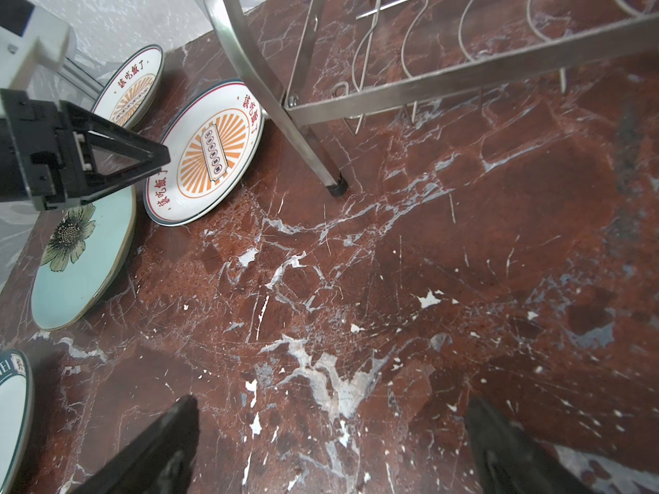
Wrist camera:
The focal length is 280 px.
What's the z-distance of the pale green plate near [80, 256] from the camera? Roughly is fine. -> Approximately 38 cm.
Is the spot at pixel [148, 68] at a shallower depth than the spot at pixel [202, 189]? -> No.
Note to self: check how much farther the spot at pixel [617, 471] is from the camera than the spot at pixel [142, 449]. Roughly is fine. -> Something like 5 cm.
